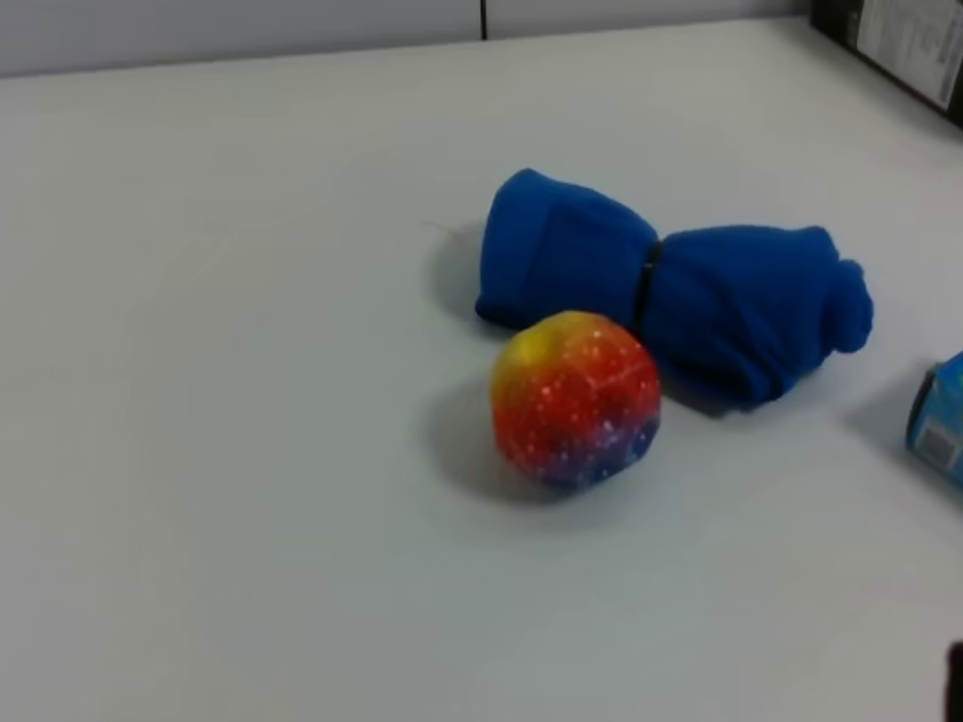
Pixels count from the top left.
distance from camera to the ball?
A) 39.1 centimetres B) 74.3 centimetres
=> A
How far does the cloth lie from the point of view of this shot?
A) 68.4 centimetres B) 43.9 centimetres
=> B
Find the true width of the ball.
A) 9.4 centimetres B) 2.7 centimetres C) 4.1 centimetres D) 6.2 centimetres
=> D
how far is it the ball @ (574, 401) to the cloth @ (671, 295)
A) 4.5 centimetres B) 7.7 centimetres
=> B
